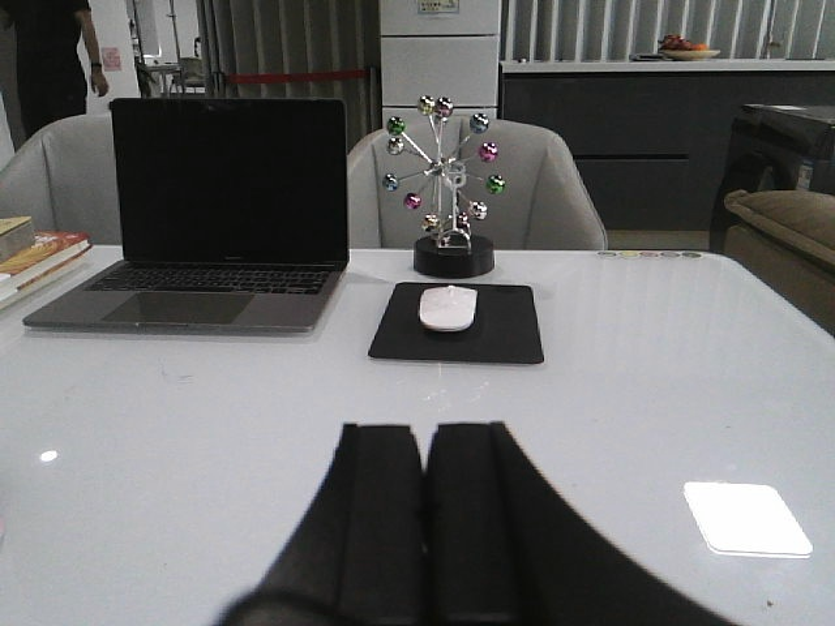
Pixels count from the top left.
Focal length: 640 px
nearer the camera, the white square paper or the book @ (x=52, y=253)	white square paper
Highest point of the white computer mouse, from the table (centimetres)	2.5
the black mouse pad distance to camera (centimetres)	65.0
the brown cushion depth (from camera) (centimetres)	136.9
